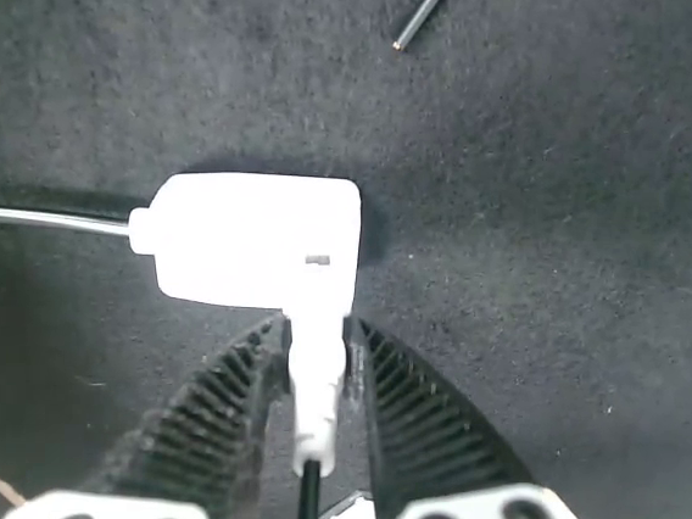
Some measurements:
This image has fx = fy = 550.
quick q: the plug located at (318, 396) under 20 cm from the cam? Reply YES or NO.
YES.
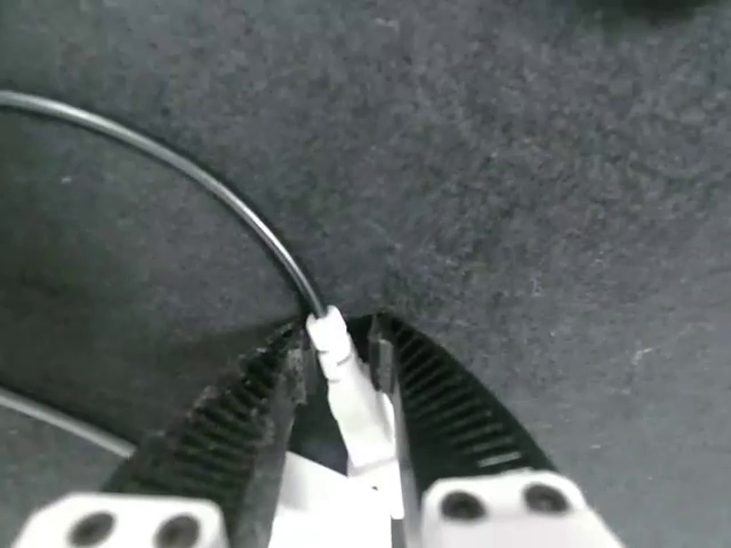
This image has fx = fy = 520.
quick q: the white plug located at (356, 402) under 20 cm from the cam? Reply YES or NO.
YES.
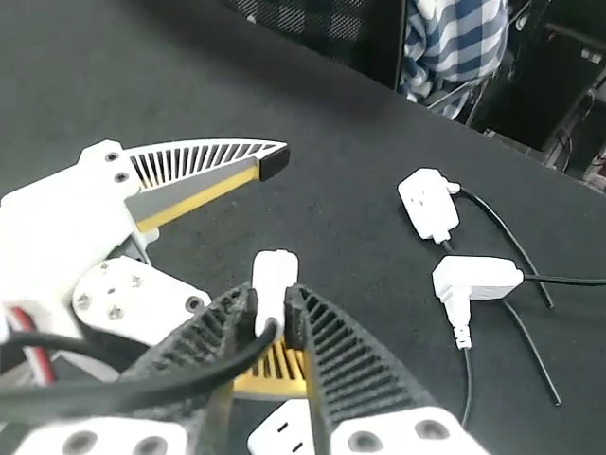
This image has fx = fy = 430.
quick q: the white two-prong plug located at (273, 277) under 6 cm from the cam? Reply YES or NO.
NO.
